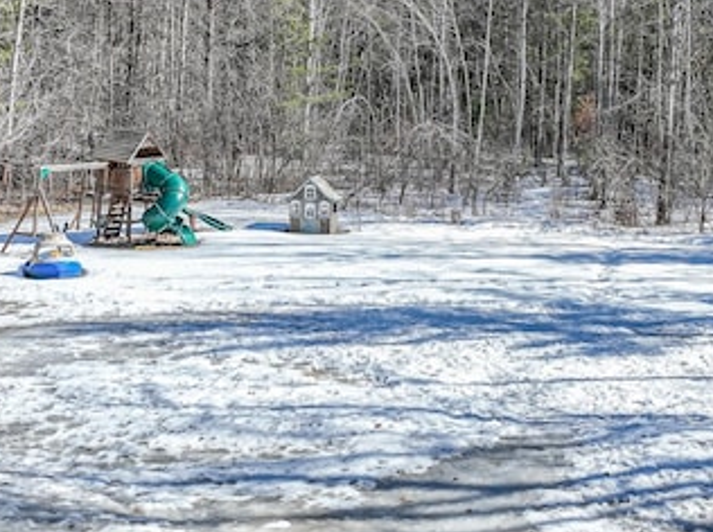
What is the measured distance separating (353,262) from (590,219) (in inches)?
349

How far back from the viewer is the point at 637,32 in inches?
1368

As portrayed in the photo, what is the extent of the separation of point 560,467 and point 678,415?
171cm

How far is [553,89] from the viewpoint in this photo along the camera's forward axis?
1650 inches

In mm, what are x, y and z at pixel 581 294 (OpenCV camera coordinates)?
(3298, 413, 14061)

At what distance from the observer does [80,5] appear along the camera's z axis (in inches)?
1319

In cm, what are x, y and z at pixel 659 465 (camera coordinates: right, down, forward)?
(227, 149, 711)

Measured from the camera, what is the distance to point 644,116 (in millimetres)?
28794

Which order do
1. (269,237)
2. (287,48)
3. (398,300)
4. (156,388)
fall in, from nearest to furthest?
1. (156,388)
2. (398,300)
3. (269,237)
4. (287,48)

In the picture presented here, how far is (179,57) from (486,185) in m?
12.2

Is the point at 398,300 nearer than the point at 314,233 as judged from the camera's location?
Yes

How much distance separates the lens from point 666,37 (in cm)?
3096

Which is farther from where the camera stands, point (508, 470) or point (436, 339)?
point (436, 339)

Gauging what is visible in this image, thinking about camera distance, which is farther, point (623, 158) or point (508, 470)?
point (623, 158)

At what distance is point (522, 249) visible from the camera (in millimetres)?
19024

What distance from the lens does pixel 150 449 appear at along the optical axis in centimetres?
760

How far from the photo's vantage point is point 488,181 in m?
26.3

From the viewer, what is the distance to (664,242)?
19958 millimetres

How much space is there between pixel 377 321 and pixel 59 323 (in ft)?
12.8

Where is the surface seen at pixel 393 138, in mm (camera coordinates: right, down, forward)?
(1098, -3639, 27925)

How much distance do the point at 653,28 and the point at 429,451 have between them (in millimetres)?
30727

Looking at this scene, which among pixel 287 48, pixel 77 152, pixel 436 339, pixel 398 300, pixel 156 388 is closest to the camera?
pixel 156 388

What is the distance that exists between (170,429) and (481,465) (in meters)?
2.60
